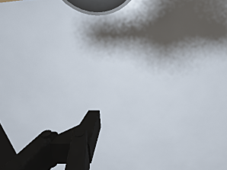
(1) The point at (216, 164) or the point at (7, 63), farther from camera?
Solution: the point at (216, 164)
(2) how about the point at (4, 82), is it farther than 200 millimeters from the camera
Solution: yes
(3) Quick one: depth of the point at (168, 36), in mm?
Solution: about 243 millimeters
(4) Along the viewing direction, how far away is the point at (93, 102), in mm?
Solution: about 294 millimeters
